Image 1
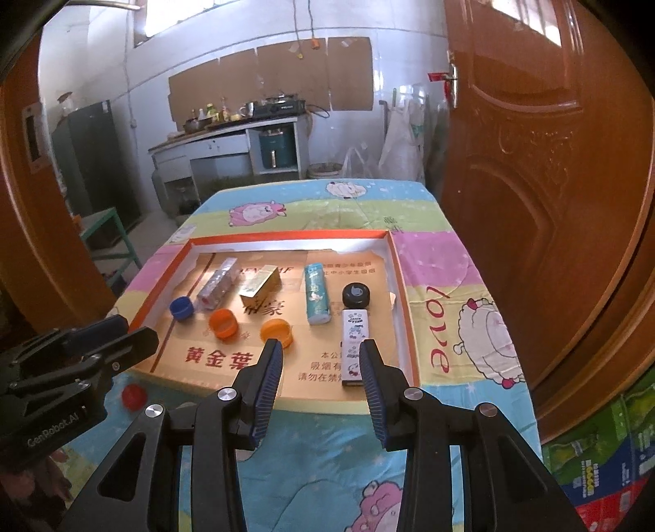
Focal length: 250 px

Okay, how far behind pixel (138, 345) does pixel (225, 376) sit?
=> About 0.09 m
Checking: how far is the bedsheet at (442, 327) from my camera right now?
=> About 0.24 m
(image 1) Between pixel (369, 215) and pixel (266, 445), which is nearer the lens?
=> Pixel (266, 445)
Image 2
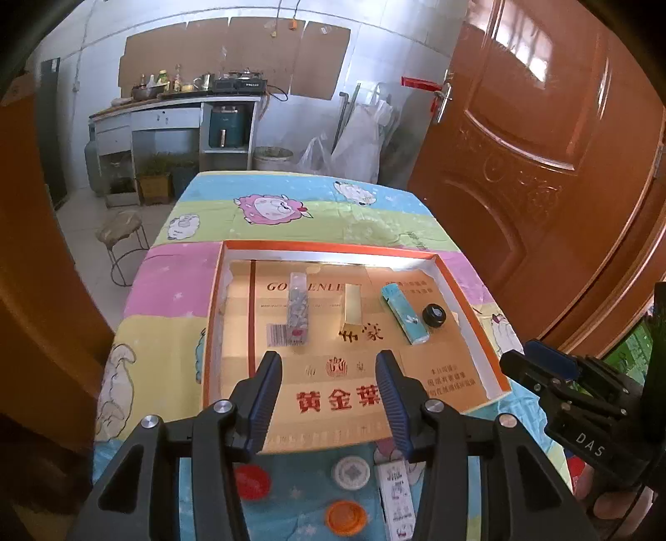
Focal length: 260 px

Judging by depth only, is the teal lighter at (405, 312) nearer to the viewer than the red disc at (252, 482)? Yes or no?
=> No
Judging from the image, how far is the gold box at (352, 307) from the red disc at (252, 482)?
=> About 0.19 m
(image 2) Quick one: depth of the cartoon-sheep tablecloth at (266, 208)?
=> About 0.41 m
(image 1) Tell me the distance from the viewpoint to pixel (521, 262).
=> About 0.47 m
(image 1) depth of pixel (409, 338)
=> About 0.20 m
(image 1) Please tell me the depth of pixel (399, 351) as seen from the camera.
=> About 0.22 m
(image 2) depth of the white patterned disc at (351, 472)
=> About 0.16 m
